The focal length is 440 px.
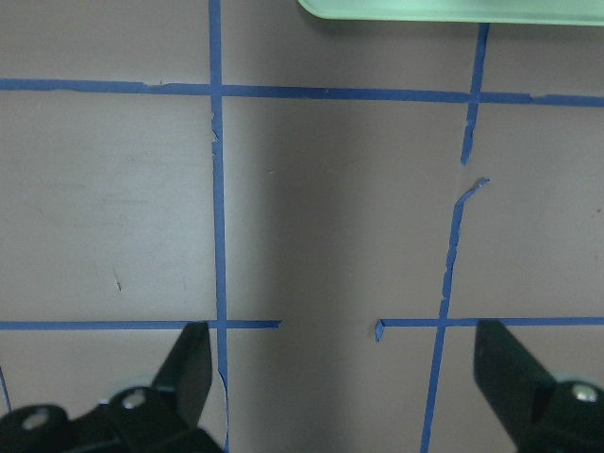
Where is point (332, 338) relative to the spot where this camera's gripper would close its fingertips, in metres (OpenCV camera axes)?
(0.014, 0.085, 0.322)

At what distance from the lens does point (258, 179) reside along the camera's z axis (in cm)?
42.2

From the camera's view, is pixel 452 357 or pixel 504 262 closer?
pixel 504 262

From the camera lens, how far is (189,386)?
0.394 ft

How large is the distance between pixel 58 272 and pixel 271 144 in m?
0.245

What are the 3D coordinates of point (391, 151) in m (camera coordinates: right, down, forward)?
(0.078, -0.070, 0.422)

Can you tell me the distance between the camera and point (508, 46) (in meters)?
0.400

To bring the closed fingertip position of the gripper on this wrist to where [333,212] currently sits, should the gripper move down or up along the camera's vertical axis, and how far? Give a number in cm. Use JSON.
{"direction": "up", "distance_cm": 5.1}

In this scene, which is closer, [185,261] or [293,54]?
[293,54]

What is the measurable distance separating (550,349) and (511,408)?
1.500 ft

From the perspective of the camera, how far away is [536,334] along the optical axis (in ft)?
1.632

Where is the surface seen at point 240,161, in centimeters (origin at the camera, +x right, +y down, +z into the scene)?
(-6.5, -6.0, 41.6)

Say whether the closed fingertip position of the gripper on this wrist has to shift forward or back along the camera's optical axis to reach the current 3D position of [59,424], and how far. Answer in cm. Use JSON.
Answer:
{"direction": "back", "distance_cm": 6.6}

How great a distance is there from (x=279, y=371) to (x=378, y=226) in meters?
0.196

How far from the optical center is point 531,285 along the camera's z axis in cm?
47.8

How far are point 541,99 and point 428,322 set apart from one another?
251mm

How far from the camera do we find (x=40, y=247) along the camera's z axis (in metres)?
0.427

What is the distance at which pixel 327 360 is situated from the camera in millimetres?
489

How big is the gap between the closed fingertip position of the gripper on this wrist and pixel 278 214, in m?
0.282

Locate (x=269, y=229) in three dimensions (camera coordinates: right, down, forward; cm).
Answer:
(-4.0, 0.5, 43.8)

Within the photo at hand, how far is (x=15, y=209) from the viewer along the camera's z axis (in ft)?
1.357

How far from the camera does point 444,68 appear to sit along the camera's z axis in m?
0.402

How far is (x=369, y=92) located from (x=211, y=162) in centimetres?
15.9

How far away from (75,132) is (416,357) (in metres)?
0.415

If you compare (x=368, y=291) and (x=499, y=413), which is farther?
(x=368, y=291)

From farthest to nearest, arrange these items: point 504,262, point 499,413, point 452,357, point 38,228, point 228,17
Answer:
point 452,357 > point 504,262 > point 38,228 > point 228,17 > point 499,413

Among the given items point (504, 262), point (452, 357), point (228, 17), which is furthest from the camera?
point (452, 357)
